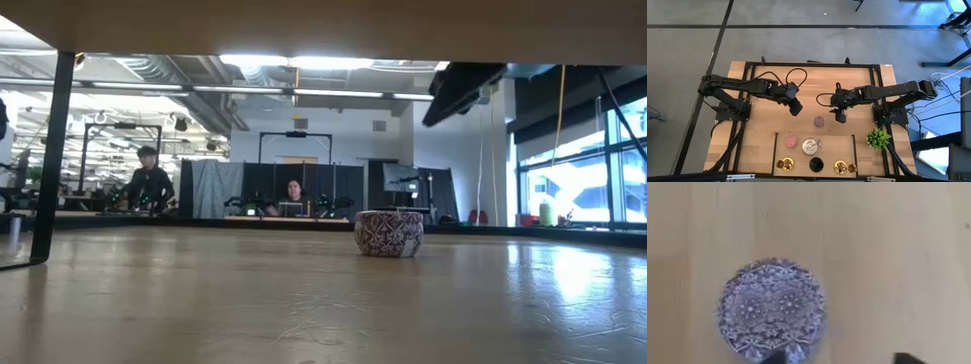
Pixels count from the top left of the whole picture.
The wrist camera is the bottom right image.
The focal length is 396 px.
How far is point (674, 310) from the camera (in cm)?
27.5
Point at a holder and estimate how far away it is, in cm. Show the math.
Position in the image: (773, 310)
Opposite edges: (718, 307), (826, 313)
Apparent span = √((826 − 718)² + (313 − 307)²) = 108 px
Real span ≈ 6.3 cm
Depth = focal length × real span / apparent span = 396 × 6.3 / 108 = 23.1 cm
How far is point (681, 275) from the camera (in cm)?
28.2
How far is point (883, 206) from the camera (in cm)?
28.2
